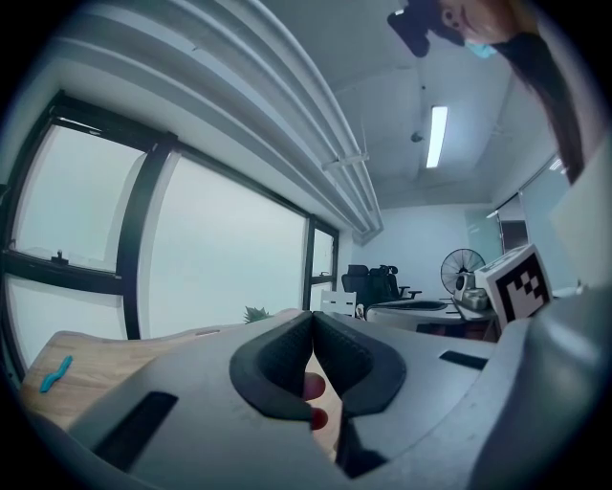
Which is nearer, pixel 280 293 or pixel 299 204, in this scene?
pixel 280 293

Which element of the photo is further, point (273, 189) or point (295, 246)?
point (295, 246)

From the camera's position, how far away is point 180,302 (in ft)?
2.297

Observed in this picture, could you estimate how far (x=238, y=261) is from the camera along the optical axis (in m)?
1.090

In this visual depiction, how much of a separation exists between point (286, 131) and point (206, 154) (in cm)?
59.4

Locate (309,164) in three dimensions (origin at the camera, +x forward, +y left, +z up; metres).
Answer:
(1.249, -0.014, 0.741)

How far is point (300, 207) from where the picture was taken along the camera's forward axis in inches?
67.06

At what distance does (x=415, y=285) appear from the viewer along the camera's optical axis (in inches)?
98.18

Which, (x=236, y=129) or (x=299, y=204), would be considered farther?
(x=299, y=204)

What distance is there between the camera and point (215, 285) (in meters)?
0.918

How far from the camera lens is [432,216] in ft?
8.251

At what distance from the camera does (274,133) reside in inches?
35.54

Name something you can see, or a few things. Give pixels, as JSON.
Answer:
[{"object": "blue pen", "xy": [56, 375]}]

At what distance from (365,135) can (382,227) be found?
189.7 cm

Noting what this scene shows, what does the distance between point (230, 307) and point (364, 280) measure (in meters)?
1.761

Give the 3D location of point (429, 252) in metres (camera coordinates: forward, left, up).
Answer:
(2.456, -2.514, -0.184)

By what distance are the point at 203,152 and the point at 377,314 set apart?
1234mm

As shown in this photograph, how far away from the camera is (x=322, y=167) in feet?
4.003
